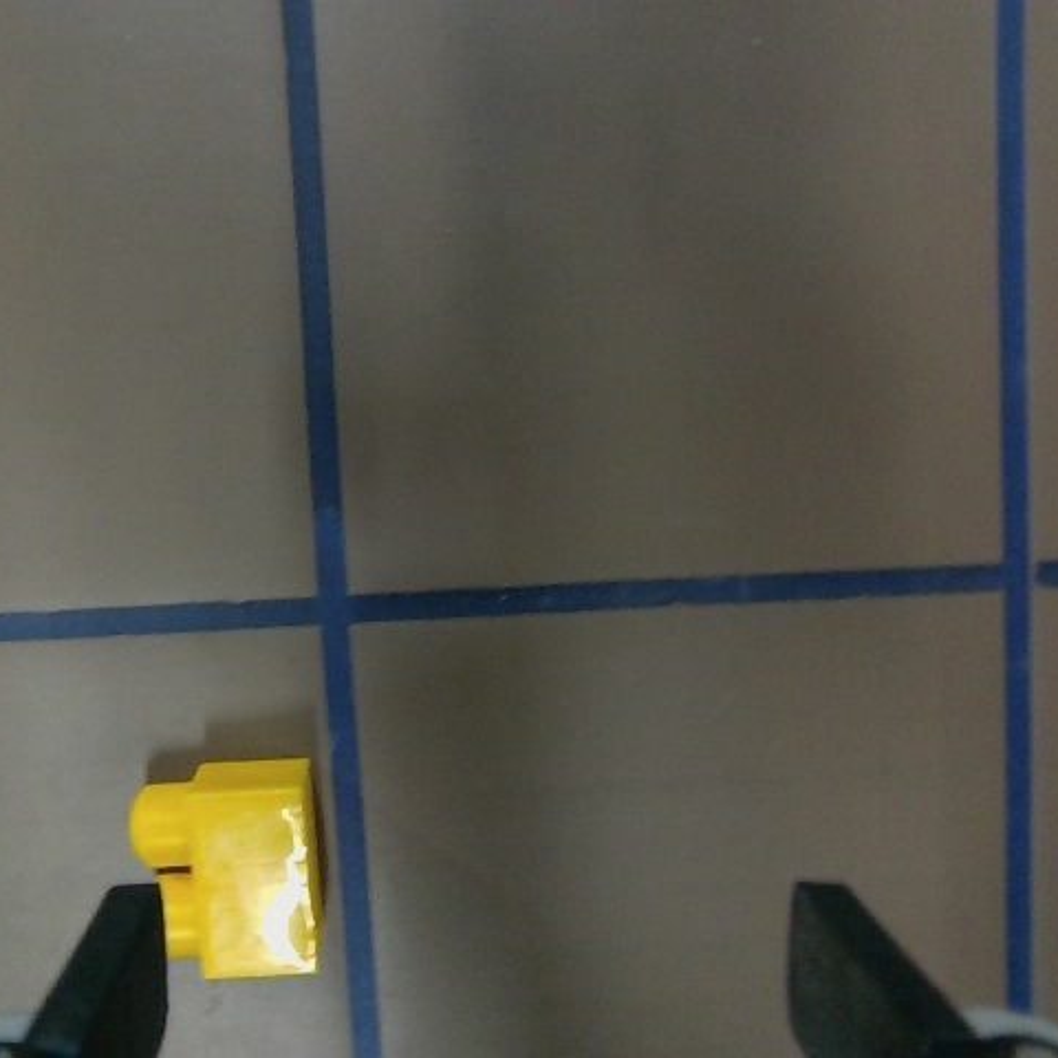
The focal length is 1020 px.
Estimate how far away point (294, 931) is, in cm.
32.8
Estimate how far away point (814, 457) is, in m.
0.35
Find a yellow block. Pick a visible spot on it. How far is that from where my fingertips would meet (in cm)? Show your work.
Where the fingertips would meet: pixel (484, 899), depth ≈ 16.0 cm
Yellow block: pixel (225, 836), depth ≈ 32.4 cm
Forward = object depth - fingertip depth = 32.4 - 16.0 = 16.4 cm
Right of the fingertips ≈ -6.9 cm
Down from the fingertips ≈ 3.9 cm
Straight-line distance = √(forward² + right² + down²) = √(16.4² + (-6.9)² + 3.9²) = 18.2 cm
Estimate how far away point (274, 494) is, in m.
0.35
